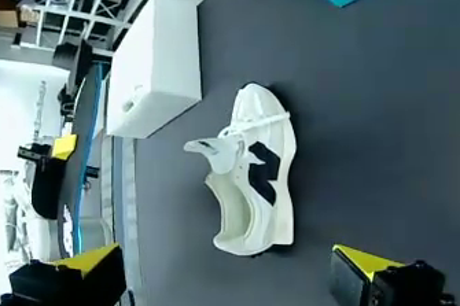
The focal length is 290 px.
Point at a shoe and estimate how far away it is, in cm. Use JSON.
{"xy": [251, 154], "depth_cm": 44.3}
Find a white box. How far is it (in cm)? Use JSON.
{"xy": [157, 67], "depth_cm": 63.7}
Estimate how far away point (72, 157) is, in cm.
31.9
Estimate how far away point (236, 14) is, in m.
0.625
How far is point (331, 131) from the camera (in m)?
0.413
